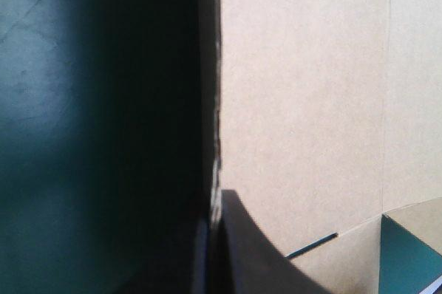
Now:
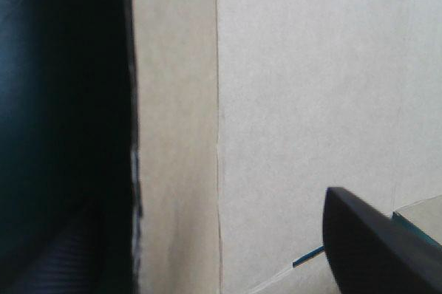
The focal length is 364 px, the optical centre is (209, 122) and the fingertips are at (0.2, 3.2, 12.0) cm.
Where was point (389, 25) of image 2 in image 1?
[366, 35]
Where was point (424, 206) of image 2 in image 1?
[414, 209]
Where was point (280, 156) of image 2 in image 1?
[266, 155]
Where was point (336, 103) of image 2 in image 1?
[318, 106]
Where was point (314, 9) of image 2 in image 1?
[293, 20]
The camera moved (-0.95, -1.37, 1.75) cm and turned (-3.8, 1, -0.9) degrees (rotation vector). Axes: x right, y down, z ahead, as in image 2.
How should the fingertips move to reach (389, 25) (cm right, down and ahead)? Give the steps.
Same point in image 1: (366, 35)
Lens distortion: small
Without the rotation = (366, 35) rotated by (3.8, -1, 0.9) degrees = (363, 12)
Disparity in x = 363 - 389 = -26 px
Pixels from centre = 363 - 209 = 154 px
Depth = (focal length × move right - pixels from centre × move ahead) / disparity = (364 × (-0.95) - 154 × 1.75) / (-26) = (-345.8 - 269.5) / (-26) = -615.3 / (-26) = 23.7 cm
Right of the camera ≈ 11.5 cm
Down from the camera ≈ -6.2 cm
From the fingertips = (right, down, depth) - fingertips = (11.5, -6.2, 23.7) - (0.2, 3.2, 12.0) = (11.3, -9.4, 11.7) cm
Is that point where the fingertips would close? no
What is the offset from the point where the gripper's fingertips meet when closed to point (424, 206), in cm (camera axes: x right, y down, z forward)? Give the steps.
Same point in image 1: (414, 209)
Lens distortion: small
Without the rotation = (414, 209) rotated by (3.8, -1, 0.9) degrees = (402, 186)
Disparity in x = 402 - 424 = -22 px
Pixels from centre = 402 - 209 = 193 px
Depth = (focal length × move right - pixels from centre × move ahead) / disparity = (364 × (-0.95) - 193 × 1.75) / (-22) = (-345.8 - 337.75) / (-22) = -683.55 / (-22) = 31.1 cm
Right of the camera ≈ 18.1 cm
Down from the camera ≈ 7.1 cm
From the fingertips = (right, down, depth) - fingertips = (18.1, 7.1, 31.1) - (0.2, 3.2, 12.0) = (17.9, 3.9, 19.1) cm
Is that point where the fingertips would close? no
